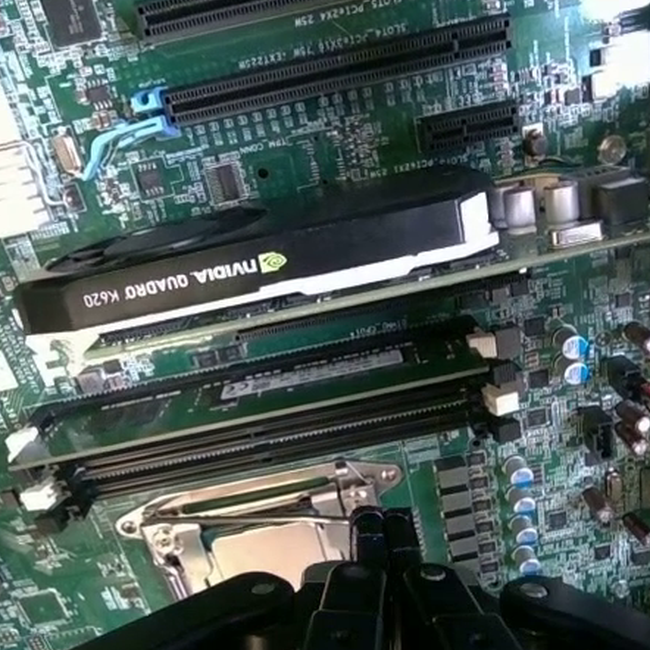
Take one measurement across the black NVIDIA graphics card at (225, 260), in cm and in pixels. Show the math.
Physical span ≈ 8.8 cm
Edges: (16, 305), (487, 206)
Span in the image = √((487 - 16)² + (305 - 206)²) = 481 px
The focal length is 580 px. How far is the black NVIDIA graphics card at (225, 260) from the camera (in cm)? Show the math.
Distance from the camera = focal length × physical span / span in the image = 580 × 8.8 / 481 = 10.6 cm
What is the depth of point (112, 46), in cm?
14.9
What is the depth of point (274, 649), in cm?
9.5
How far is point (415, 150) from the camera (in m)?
0.164
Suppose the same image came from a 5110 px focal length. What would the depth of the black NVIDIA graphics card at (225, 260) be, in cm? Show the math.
Distance from the camera = focal length × physical span / span in the image = 5110 × 8.8 / 481 = 93.5 cm
